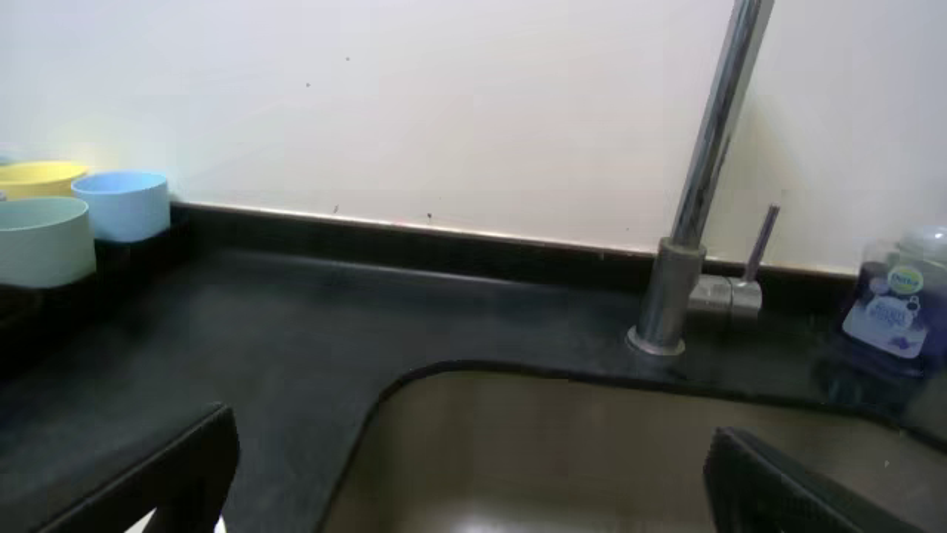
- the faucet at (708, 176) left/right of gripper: right
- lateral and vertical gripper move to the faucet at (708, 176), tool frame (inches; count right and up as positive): 6.9, -1.5
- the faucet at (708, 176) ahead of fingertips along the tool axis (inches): 11.5
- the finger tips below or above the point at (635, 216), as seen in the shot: below
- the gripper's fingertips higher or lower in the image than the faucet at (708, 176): lower
